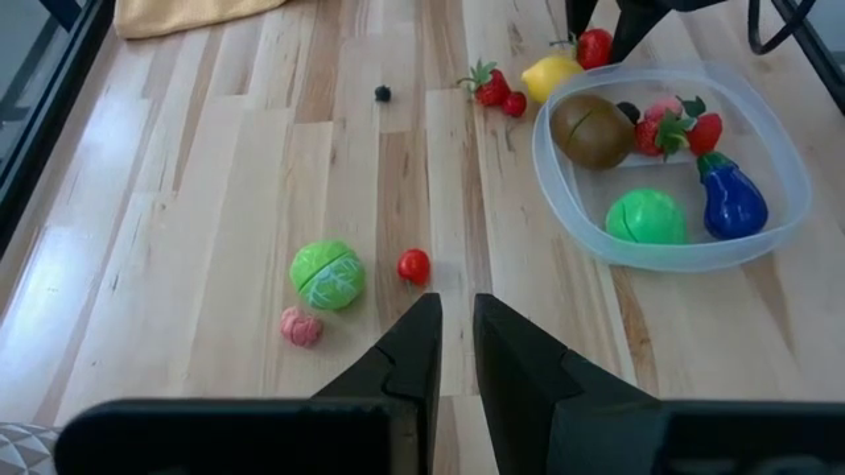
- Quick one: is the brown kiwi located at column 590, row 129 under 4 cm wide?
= nope
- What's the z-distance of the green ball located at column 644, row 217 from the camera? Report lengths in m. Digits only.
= 0.292
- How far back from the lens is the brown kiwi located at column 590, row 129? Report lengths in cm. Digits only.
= 33.1
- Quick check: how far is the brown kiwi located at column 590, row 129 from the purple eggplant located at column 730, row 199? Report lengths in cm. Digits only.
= 11.0
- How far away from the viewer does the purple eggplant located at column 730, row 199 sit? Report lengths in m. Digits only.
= 0.302
